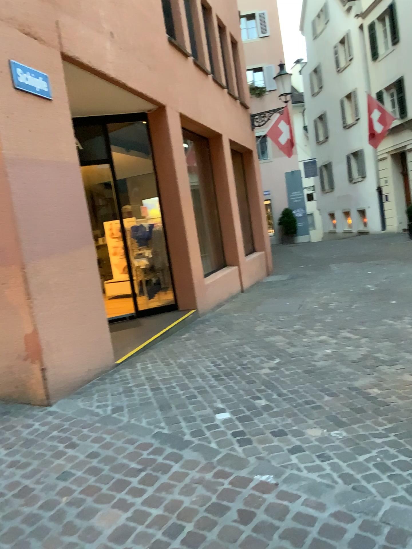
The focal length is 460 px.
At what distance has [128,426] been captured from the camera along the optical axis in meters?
2.88

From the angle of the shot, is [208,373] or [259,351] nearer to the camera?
[208,373]

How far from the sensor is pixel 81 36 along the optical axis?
14.3 feet

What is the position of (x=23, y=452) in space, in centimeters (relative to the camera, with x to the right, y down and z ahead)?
(-106, 108, 269)

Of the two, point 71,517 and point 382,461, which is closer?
point 71,517

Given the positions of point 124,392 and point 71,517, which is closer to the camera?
point 71,517

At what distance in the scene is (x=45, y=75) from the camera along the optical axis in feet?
12.5

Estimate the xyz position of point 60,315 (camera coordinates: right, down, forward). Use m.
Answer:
(-1.17, 0.38, 3.69)

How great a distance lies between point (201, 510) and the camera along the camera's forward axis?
198 centimetres

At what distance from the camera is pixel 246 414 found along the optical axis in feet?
9.56

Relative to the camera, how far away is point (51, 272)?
3.63 meters

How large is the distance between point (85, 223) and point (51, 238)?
55 cm

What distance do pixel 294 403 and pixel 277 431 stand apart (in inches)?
17.5

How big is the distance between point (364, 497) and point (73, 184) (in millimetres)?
3276

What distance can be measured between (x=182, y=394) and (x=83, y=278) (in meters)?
1.39

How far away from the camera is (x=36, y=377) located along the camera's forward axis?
3342 mm

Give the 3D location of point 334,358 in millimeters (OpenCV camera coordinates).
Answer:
(1152, 796, 4066)

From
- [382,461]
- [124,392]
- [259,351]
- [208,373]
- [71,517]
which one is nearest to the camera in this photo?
[71,517]

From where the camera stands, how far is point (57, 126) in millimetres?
3875

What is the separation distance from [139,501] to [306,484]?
768mm

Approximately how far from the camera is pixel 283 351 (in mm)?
4371

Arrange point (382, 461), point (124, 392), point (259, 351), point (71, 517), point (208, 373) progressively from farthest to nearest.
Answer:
point (259, 351), point (208, 373), point (124, 392), point (382, 461), point (71, 517)

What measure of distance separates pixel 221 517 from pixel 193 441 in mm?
686
